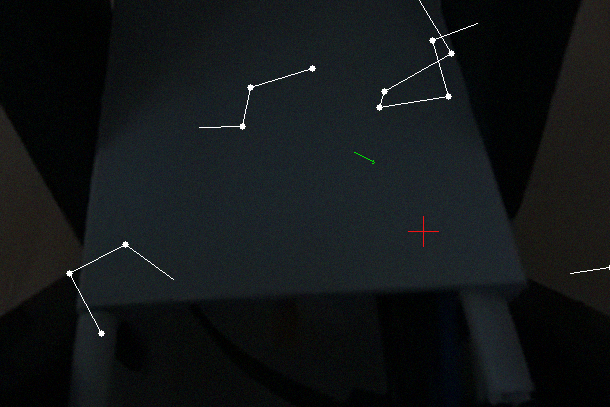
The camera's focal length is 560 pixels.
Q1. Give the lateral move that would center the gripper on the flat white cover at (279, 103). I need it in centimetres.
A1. left 0.3

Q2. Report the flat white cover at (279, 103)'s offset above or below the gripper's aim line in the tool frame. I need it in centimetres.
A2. up 3.5

